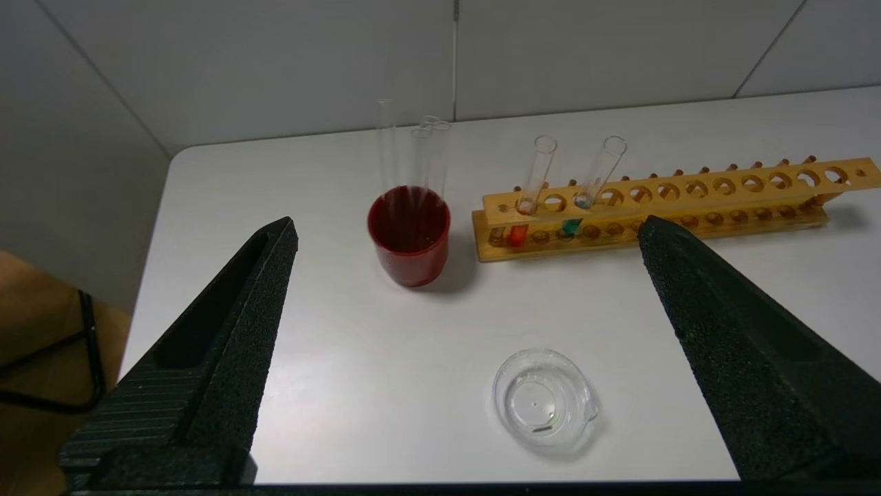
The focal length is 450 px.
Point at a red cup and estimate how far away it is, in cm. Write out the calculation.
Position in the image: (408, 228)
Endpoints: (403, 285), (411, 187)
Size in the image = sqrt((411 - 403)**2 + (285 - 187)**2) = 98 px
Real size ~ 10.5 cm
Depth = focal length * real size / size in the image = 450 * 10.5 / 98 = 48.2 cm
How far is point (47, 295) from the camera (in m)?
1.489
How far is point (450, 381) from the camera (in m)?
0.457
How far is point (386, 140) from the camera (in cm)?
61.7
